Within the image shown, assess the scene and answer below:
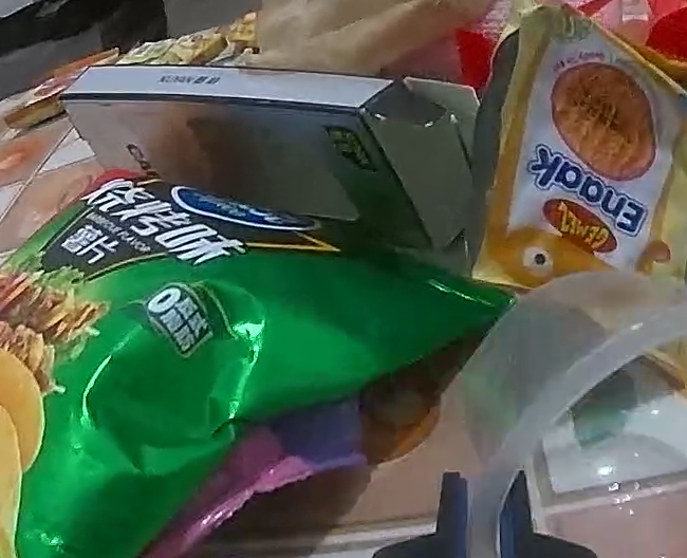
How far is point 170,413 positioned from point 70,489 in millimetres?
32

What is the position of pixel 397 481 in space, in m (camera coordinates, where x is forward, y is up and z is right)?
(0.180, -0.057, 0.014)

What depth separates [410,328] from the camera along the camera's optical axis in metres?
0.190

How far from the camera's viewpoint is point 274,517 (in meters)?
0.181

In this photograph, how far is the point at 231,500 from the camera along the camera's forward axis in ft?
0.493

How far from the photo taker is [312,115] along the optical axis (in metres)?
0.205

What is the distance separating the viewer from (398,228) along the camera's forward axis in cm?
24.8

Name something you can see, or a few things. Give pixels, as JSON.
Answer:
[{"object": "clear plastic cup", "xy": [620, 424]}]

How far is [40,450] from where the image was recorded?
0.132 meters

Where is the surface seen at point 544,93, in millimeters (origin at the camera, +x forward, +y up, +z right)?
(179, 55, 57)

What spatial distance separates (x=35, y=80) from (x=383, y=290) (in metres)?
1.373

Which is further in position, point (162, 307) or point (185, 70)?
point (185, 70)

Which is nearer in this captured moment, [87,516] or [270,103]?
[87,516]

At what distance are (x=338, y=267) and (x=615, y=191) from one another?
0.089 m

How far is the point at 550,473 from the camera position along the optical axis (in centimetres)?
16.6

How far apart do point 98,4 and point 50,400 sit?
140.1 cm

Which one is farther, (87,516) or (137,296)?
(137,296)

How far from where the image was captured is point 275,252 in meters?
0.198
